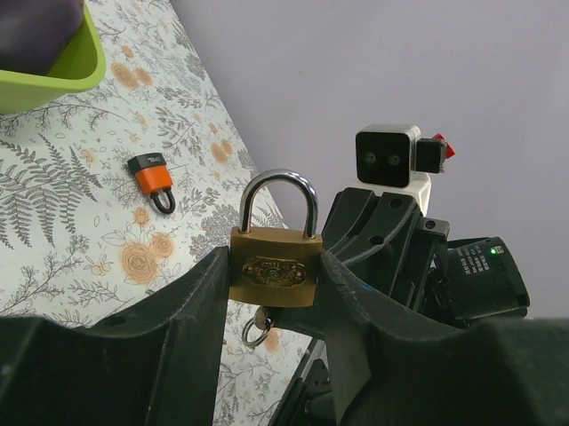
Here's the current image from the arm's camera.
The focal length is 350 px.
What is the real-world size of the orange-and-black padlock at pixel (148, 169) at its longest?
72 mm
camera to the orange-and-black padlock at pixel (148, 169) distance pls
391 mm
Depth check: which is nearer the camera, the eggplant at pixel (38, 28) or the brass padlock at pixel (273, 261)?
The brass padlock
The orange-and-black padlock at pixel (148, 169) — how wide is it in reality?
37 mm
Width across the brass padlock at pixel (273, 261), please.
36 mm
